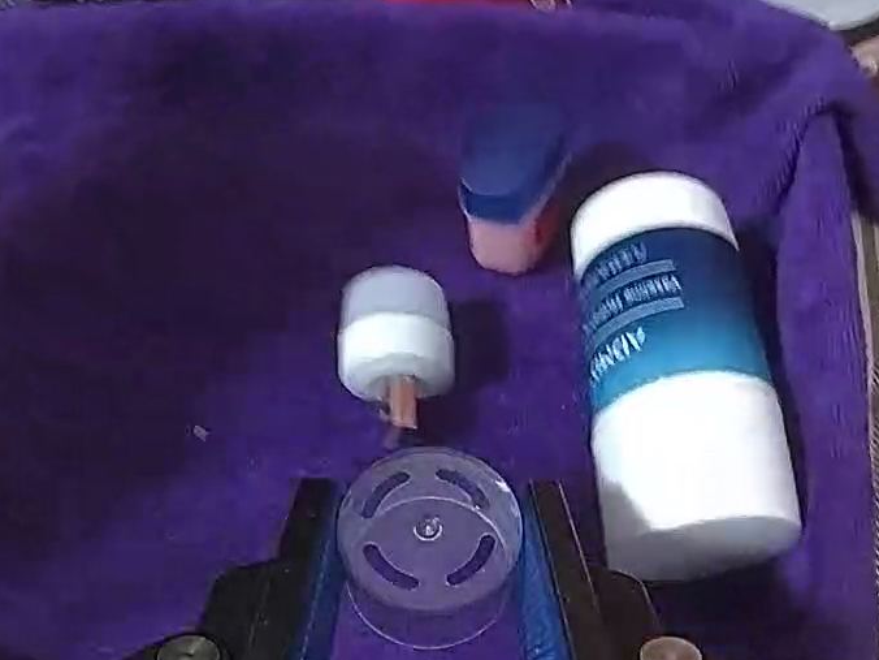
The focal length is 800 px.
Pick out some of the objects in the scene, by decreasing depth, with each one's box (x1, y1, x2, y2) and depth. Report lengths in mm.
1. white cylindrical cap: [339, 267, 455, 402], 161 mm
2. white cylindrical cap: [572, 172, 737, 277], 159 mm
3. white cylindrical cap: [592, 372, 802, 582], 122 mm
4. white pill bottle: [572, 173, 801, 581], 122 mm

